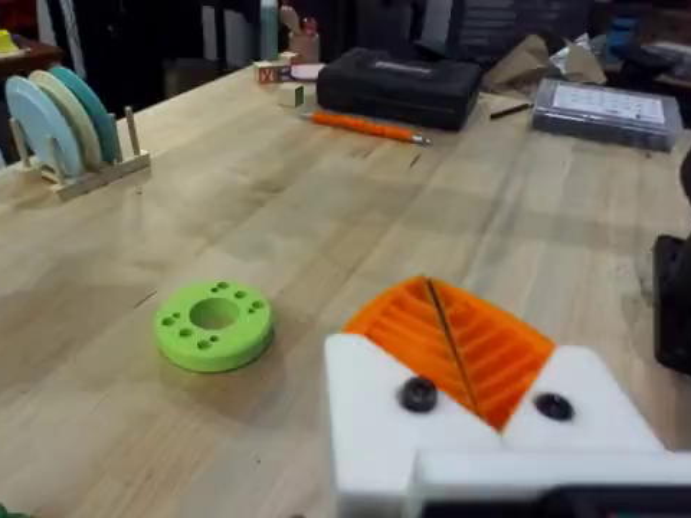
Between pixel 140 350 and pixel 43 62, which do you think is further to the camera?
pixel 43 62

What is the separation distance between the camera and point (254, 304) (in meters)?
0.409

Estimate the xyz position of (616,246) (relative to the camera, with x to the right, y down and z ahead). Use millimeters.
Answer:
(272, -12, 553)

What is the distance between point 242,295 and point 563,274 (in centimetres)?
29.9

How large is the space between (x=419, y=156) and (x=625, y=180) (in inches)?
9.96

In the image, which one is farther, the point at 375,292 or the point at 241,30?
the point at 241,30

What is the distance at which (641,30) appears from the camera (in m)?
1.620

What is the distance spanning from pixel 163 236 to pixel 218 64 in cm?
237.4

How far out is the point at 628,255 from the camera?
1.778ft

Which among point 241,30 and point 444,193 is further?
point 241,30

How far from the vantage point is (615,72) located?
1375 millimetres

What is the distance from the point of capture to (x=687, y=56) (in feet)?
4.502

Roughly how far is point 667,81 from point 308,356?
1.344m

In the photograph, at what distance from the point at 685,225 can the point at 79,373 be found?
617 mm

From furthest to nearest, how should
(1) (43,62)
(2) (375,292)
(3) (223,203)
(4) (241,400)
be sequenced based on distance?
(1) (43,62)
(3) (223,203)
(2) (375,292)
(4) (241,400)

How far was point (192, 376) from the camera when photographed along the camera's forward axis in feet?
1.198

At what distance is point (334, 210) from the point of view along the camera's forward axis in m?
0.575

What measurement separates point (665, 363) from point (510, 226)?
0.668ft

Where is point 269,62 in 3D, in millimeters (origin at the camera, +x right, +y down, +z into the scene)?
(-139, -360, 956)

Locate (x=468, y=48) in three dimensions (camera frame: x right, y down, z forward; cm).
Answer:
(35.6, -61.5, 157.1)

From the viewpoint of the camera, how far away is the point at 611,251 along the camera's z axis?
0.547 meters

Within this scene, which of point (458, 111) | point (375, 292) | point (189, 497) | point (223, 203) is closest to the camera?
point (189, 497)

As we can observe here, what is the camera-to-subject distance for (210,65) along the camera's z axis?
2.594 metres
